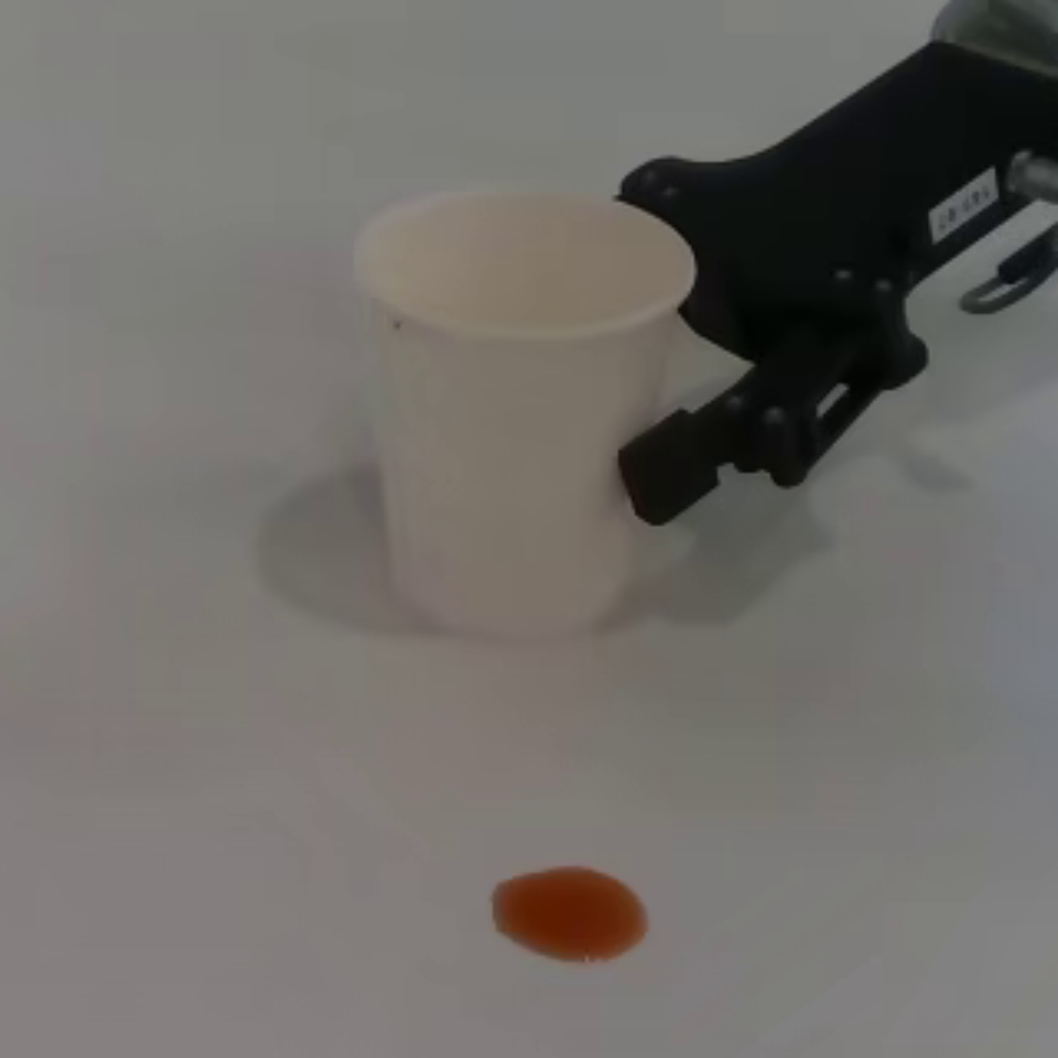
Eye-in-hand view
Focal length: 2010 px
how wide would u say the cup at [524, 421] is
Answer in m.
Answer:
about 0.060 meters
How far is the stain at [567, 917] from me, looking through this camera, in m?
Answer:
about 0.365 meters
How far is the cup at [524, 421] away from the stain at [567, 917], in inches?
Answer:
about 3.9 inches
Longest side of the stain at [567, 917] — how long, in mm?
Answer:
about 28 millimeters
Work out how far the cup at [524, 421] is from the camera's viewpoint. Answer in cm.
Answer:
about 40.9 centimeters
